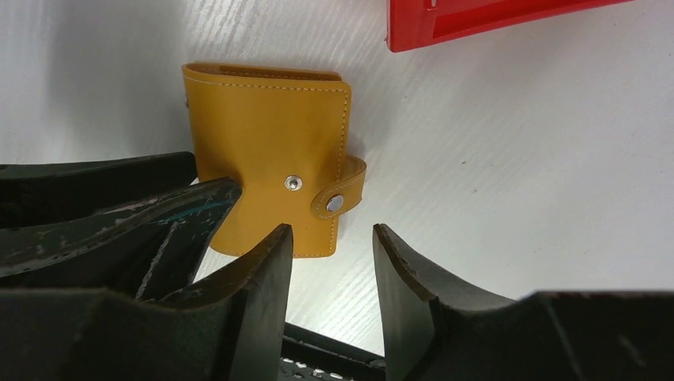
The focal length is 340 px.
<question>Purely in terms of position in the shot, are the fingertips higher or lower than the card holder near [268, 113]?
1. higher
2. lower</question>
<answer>2. lower</answer>
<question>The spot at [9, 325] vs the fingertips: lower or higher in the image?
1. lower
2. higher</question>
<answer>1. lower</answer>
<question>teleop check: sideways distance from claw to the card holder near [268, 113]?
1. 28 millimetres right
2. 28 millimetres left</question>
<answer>2. 28 millimetres left</answer>
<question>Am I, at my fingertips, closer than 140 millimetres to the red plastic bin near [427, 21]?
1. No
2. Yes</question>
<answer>2. Yes</answer>
